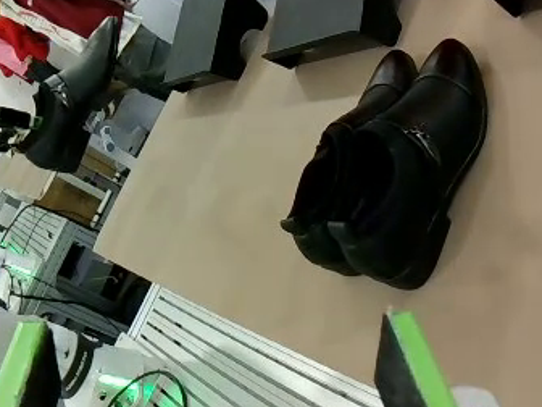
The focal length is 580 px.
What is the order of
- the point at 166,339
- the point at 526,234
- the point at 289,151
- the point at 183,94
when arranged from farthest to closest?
the point at 183,94
the point at 166,339
the point at 289,151
the point at 526,234

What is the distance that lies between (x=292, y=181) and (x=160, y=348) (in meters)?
0.50

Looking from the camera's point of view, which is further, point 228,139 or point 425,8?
point 228,139

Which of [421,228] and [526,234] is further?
[421,228]

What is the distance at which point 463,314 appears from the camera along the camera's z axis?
0.47m

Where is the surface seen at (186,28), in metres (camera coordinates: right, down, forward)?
(-0.167, -0.354, 1.138)

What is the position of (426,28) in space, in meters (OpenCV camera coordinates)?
(0.197, -0.213, 0.688)

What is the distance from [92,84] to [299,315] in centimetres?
50.9

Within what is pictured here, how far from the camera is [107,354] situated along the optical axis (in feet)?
3.42

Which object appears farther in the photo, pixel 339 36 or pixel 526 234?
pixel 339 36

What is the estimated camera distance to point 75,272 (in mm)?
2232

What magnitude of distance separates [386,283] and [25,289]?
174.1cm

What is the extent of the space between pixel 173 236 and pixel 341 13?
0.45 metres

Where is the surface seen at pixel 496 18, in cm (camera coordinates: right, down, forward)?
(25.5, -19.9, 59.7)

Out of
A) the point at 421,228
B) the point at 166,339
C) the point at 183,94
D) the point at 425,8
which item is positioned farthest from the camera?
the point at 183,94

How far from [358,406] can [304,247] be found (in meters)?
0.24

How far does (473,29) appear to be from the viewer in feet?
2.02

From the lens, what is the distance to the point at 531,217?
1.505ft

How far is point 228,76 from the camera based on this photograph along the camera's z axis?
3.451 feet

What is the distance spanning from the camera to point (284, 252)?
70.0cm

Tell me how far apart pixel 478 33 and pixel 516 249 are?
274 millimetres

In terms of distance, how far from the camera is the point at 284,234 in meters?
0.72

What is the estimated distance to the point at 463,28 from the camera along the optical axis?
2.074 ft
